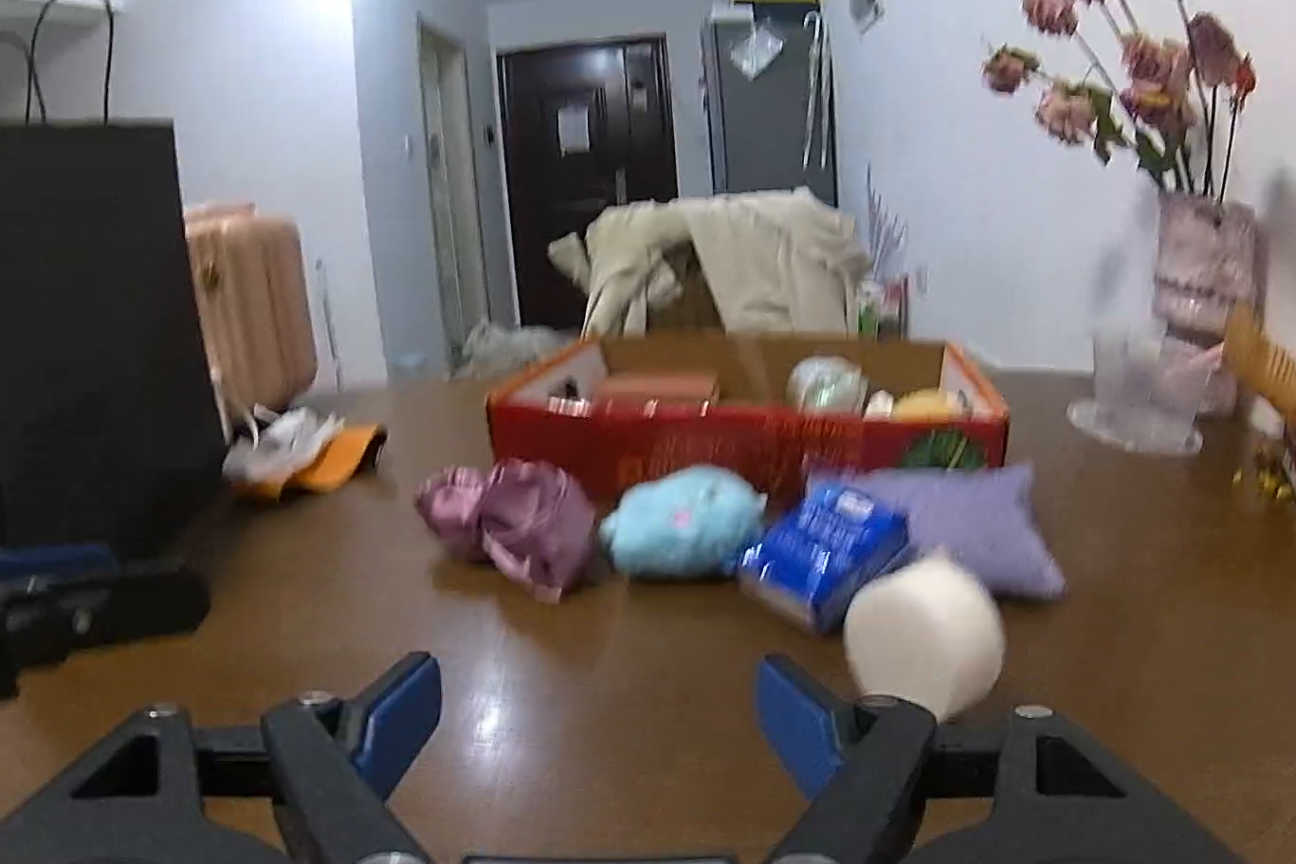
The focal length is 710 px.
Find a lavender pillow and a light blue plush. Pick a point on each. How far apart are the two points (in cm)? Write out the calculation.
Lavender pillow: pixel (970, 518), depth ≈ 33.0 cm
Light blue plush: pixel (681, 523), depth ≈ 36.2 cm
Offset in the image plane ≈ 14.9 cm
Depth offset = 36.2 − 33.0 = 3.2 cm
Distance = √(offset in the image plane² + depth offset²) = √(14.9² + 3.2²) = 15.2 cm
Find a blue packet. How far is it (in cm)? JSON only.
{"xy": [828, 551], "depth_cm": 32.2}
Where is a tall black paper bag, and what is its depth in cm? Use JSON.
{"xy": [50, 328], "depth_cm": 34.2}
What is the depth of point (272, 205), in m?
2.677
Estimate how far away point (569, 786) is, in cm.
24.5
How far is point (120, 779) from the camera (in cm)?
6.7
